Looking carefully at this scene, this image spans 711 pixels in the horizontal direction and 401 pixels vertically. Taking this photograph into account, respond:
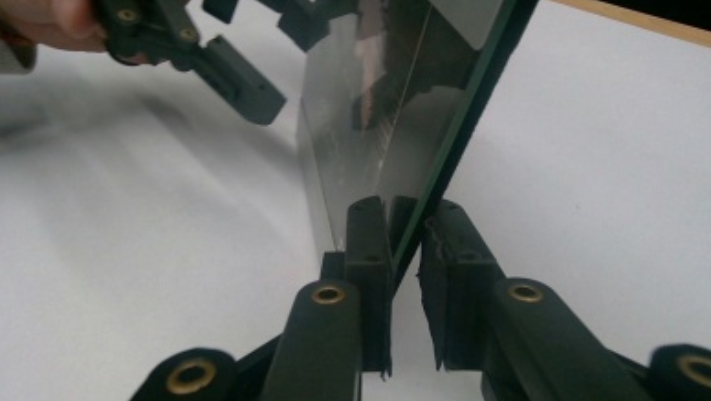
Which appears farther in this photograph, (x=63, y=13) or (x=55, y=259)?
(x=55, y=259)

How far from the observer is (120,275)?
7.41 inches

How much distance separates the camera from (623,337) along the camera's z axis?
0.521ft

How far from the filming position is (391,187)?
0.10 metres

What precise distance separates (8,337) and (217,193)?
0.348 feet

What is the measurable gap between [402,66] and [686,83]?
31.2cm

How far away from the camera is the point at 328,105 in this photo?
0.19 metres

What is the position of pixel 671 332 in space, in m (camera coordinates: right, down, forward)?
(0.131, 0.055, 0.160)

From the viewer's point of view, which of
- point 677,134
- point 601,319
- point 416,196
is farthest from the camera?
point 677,134

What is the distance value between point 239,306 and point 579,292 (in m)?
0.15

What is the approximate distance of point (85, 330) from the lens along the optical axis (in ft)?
0.56

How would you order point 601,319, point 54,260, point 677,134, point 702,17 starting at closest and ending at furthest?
1. point 601,319
2. point 54,260
3. point 677,134
4. point 702,17

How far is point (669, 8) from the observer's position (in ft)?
4.30

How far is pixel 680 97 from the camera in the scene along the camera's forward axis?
0.28 metres

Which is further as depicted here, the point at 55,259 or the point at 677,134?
the point at 677,134

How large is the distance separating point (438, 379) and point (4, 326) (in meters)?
0.18

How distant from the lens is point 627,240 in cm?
19.2

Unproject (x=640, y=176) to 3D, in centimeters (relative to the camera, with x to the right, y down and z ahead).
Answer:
(16.4, -1.4, 22.2)

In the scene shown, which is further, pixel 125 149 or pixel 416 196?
pixel 125 149

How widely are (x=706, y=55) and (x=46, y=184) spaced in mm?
485

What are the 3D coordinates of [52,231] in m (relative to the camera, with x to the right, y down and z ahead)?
(-0.155, 0.016, 0.208)

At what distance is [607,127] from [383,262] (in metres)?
0.25

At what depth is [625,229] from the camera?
19.7 cm
